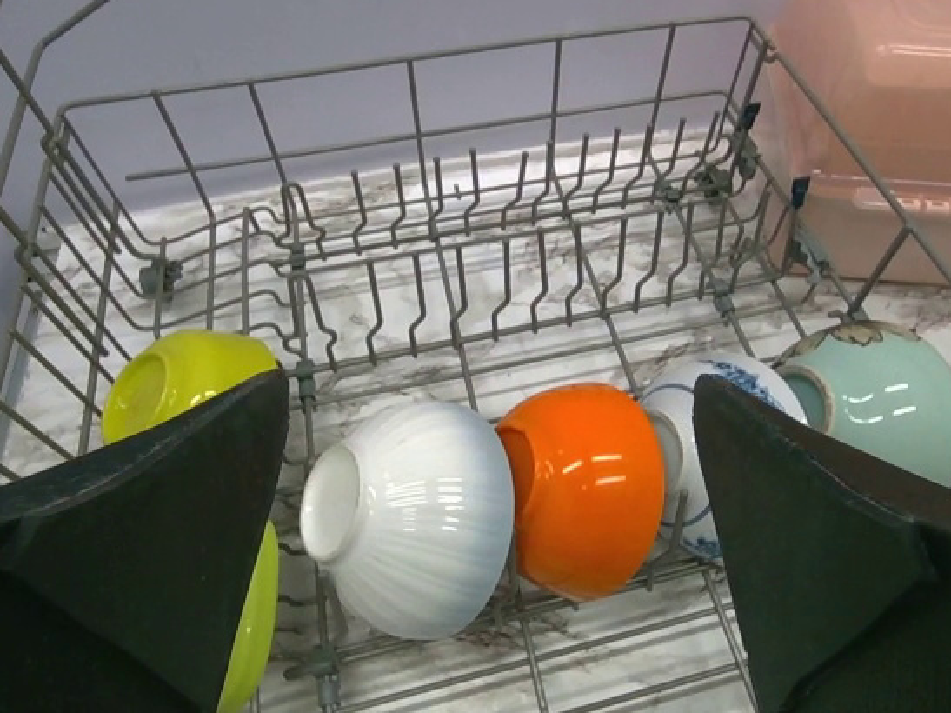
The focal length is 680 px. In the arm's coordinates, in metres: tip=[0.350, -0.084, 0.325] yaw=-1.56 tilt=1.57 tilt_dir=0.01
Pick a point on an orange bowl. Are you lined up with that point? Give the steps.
Orange bowl: at (578, 442)
Going straight down, the gripper lands at: (502, 684)
Error right in the picture ≈ 0.037 m
Error up in the picture ≈ 0.084 m
Picture right, in the arm's axes = (cos(yaw), sin(yaw)) = (cos(-1.56), sin(-1.56)) = (0.011, -1.000)
Picture up, in the arm's axes = (-sin(yaw), cos(yaw)) = (1.000, 0.011)
Move = error right · picture right + error up · picture up = 0.037 · (0.011, -1.000) + 0.084 · (1.000, 0.011) = (0.084, -0.036) m
Target = tip + move = (0.350, -0.084) + (0.084, -0.036) = (0.434, -0.120) m
Distance to move = √(0.084² + (-0.036)²) = 0.091 m
Lined up (within 0.02 m)? 0.091 ≥ 0.02, so no
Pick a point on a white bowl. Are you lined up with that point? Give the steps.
White bowl: at (407, 503)
Going straight down, the gripper lands at: (502, 684)
Error right in the picture ≈ -0.042 m
Error up in the picture ≈ 0.045 m
Picture right, in the arm's axes = (cos(yaw), sin(yaw)) = (cos(-1.56), sin(-1.56)) = (0.011, -1.000)
Picture up, in the arm's axes = (-sin(yaw), cos(yaw)) = (1.000, 0.011)
Move = error right · picture right + error up · picture up = -0.042 · (0.011, -1.000) + 0.045 · (1.000, 0.011) = (0.045, 0.042) m
Target = tip + move = (0.350, -0.084) + (0.045, 0.042) = (0.395, -0.042) m
Distance to move = √(0.045² + 0.042²) = 0.062 m
Lined up (within 0.02 m)? 0.062 ≥ 0.02, so no
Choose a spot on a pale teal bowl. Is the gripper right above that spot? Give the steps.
Pale teal bowl: at (871, 383)
Going straight down, the gripper lands at: (502, 684)
Error right in the picture ≈ 0.192 m
Error up in the picture ≈ 0.115 m
Picture right, in the arm's axes = (cos(yaw), sin(yaw)) = (cos(-1.56), sin(-1.56)) = (0.011, -1.000)
Picture up, in the arm's axes = (-sin(yaw), cos(yaw)) = (1.000, 0.011)
Move = error right · picture right + error up · picture up = 0.192 · (0.011, -1.000) + 0.115 · (1.000, 0.011) = (0.117, -0.191) m
Target = tip + move = (0.350, -0.084) + (0.117, -0.191) = (0.467, -0.275) m
Distance to move = √(0.117² + (-0.191)²) = 0.224 m
Lined up (within 0.02 m)? 0.224 ≥ 0.02, so no
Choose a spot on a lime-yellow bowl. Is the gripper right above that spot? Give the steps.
Lime-yellow bowl: at (188, 366)
Going straight down, the gripper lands at: (502, 684)
Error right in the picture ≈ -0.173 m
Error up in the picture ≈ 0.131 m
Picture right, in the arm's axes = (cos(yaw), sin(yaw)) = (cos(-1.56), sin(-1.56)) = (0.011, -1.000)
Picture up, in the arm's axes = (-sin(yaw), cos(yaw)) = (1.000, 0.011)
Move = error right · picture right + error up · picture up = -0.173 · (0.011, -1.000) + 0.131 · (1.000, 0.011) = (0.129, 0.174) m
Target = tip + move = (0.350, -0.084) + (0.129, 0.174) = (0.479, 0.090) m
Distance to move = √(0.129² + 0.174²) = 0.217 m
Lined up (within 0.02 m)? 0.217 ≥ 0.02, so no
